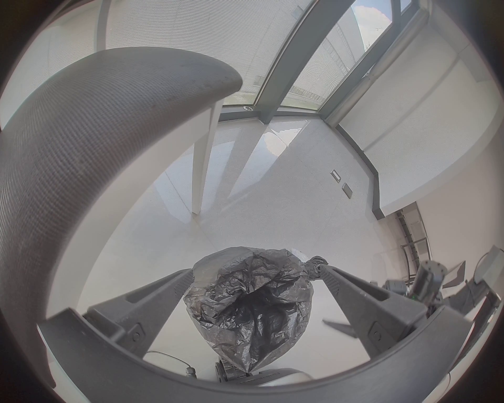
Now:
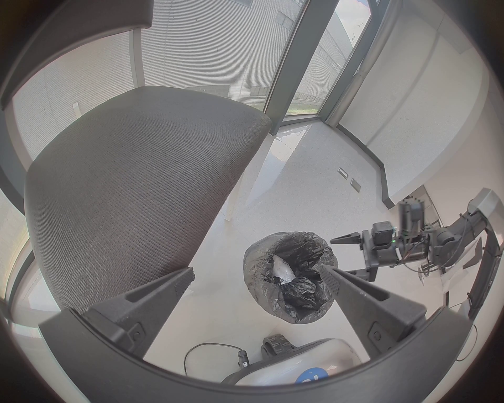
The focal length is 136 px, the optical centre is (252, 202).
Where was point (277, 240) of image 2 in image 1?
[239, 256]
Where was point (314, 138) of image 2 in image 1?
[311, 136]
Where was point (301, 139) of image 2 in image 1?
[297, 135]
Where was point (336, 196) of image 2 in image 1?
[325, 200]
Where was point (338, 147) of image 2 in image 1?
[334, 148]
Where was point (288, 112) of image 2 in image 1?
[285, 104]
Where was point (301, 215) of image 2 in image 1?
[282, 217]
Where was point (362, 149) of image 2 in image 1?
[358, 154]
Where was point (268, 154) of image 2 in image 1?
[255, 143]
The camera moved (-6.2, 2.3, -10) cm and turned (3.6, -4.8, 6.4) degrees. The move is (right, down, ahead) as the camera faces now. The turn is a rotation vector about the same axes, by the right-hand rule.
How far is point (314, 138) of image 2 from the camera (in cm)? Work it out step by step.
Same point in image 1: (311, 136)
Lens distortion: too large to triangulate
Depth by eye: about 133.7 cm
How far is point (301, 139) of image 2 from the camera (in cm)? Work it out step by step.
Same point in image 1: (297, 135)
Lens distortion: too large to triangulate
Depth by eye: about 120.6 cm
